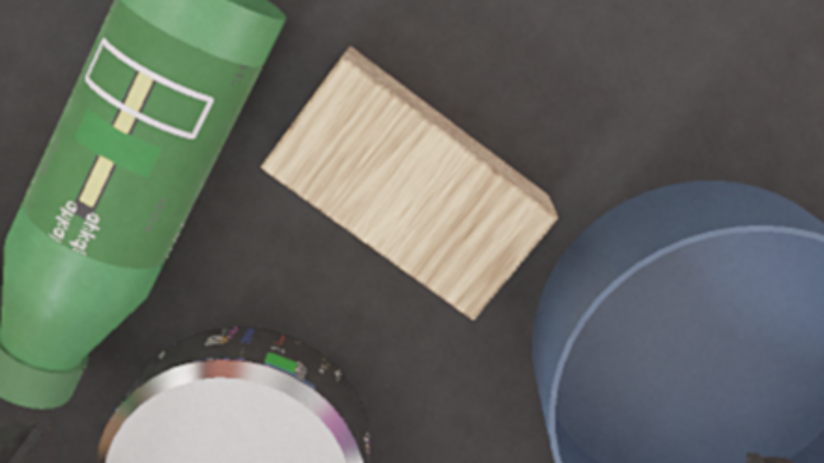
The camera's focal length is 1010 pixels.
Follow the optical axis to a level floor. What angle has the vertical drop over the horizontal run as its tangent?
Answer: 73 deg
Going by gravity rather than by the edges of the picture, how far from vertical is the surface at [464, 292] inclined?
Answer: 90 deg
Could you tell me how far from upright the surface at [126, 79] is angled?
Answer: 73 deg
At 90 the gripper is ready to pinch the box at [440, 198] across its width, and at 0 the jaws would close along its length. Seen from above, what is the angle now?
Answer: 34 deg
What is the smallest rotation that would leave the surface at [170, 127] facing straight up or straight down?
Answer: 26 deg
